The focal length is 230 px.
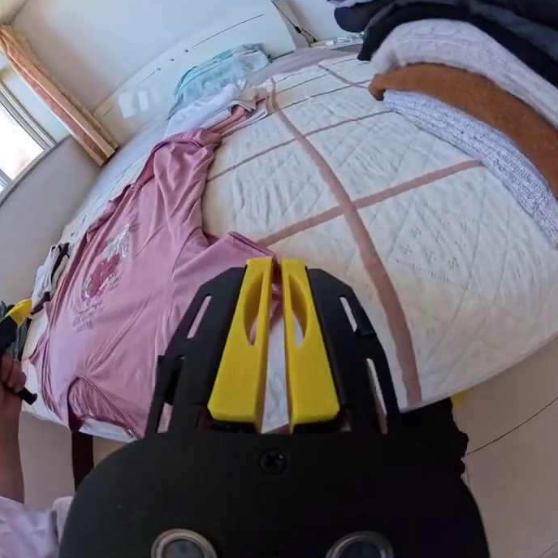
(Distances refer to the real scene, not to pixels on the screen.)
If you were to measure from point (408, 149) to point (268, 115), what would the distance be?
1.492 feet

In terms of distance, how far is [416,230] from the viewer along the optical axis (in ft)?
0.689

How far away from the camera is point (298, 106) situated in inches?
20.62

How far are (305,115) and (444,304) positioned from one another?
51.7 centimetres

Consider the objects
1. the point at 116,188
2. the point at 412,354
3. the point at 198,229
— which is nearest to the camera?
the point at 412,354

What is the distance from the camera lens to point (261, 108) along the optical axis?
56.2cm

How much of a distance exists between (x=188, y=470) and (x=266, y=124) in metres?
0.664

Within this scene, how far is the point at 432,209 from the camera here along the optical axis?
0.211m

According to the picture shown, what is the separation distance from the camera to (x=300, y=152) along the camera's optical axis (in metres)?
0.374

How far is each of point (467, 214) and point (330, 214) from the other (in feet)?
0.523

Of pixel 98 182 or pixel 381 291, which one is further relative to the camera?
pixel 98 182

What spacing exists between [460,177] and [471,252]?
11.2 centimetres

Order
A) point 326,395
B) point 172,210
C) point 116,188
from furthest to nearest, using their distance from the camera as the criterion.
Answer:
point 116,188 > point 172,210 > point 326,395

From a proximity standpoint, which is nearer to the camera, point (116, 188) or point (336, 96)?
point (336, 96)

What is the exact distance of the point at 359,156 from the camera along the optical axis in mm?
305

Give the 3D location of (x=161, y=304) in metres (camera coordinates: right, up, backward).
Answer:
(-0.174, -0.036, -0.308)

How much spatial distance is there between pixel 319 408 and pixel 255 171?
1.355 feet

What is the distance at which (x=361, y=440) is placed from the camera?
4.6 centimetres

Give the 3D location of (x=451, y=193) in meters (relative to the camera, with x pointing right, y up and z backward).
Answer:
(0.198, 0.101, -0.209)

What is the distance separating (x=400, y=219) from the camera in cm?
22.3

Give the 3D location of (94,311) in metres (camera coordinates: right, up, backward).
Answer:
(-0.394, -0.063, -0.389)

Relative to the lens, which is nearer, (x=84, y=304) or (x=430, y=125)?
(x=430, y=125)

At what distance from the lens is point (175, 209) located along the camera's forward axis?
0.428 m
